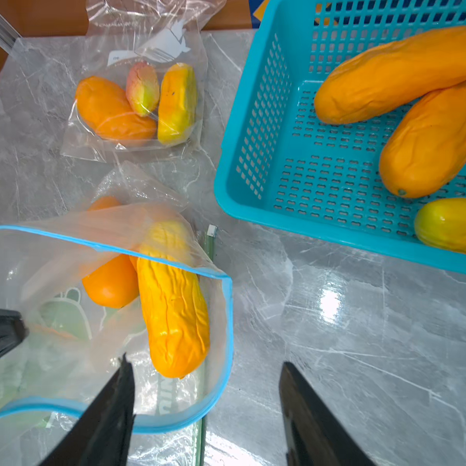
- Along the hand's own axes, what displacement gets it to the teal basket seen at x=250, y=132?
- right by 4.4 cm, up by 4.8 cm and forward by 23.3 cm
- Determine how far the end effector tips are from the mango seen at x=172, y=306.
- 10.8 cm
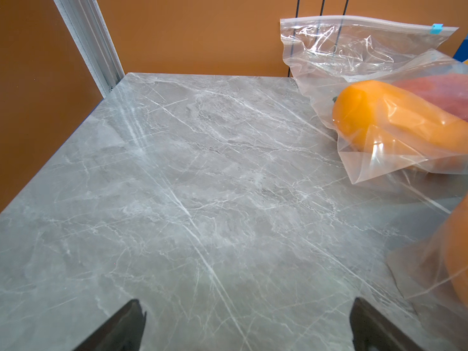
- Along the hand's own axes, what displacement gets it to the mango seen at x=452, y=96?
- right by 21.5 cm, up by 6.6 cm and forward by 17.8 cm
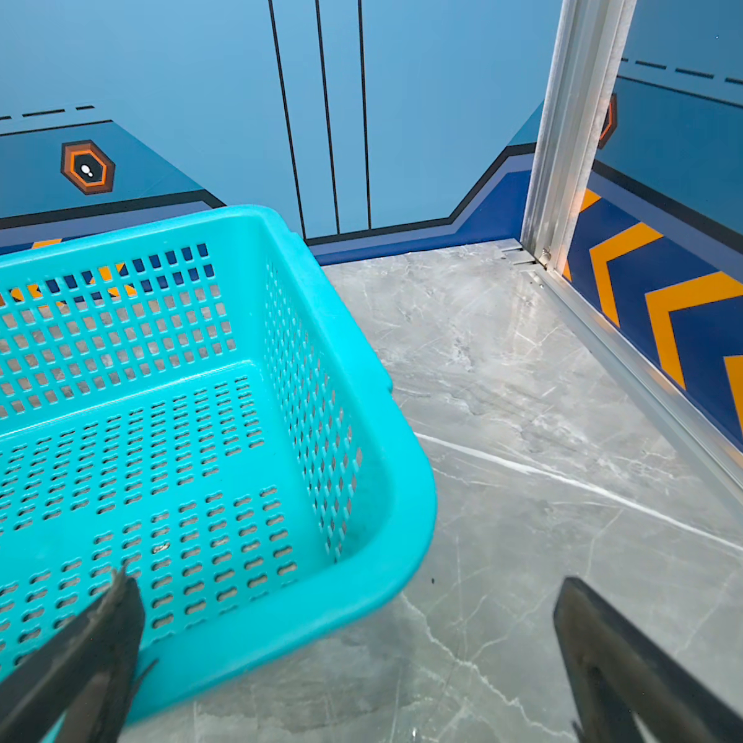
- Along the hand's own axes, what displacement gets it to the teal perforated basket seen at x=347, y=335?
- left by 0.2 cm, up by 2.6 cm and forward by 8.5 cm
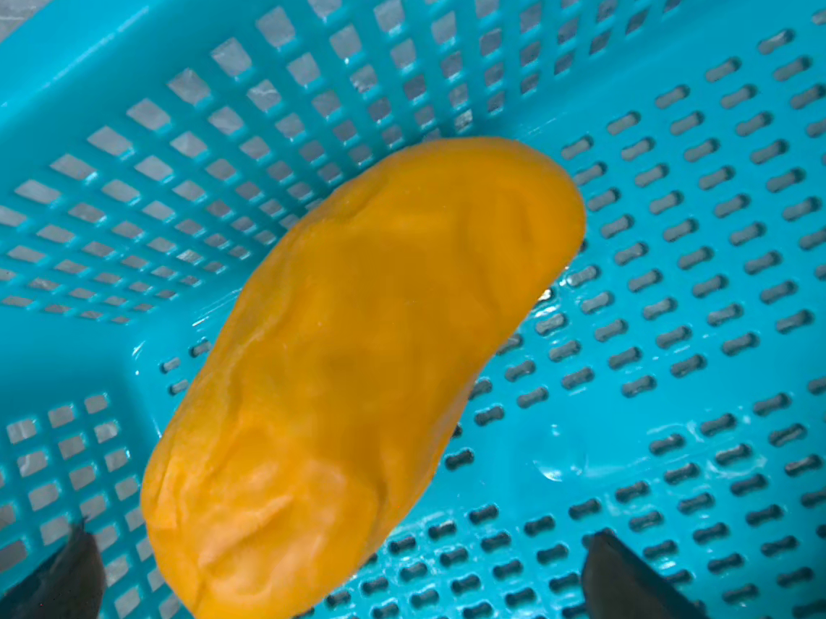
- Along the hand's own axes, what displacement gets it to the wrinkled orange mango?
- right by 0.4 cm, up by 1.4 cm and forward by 3.3 cm
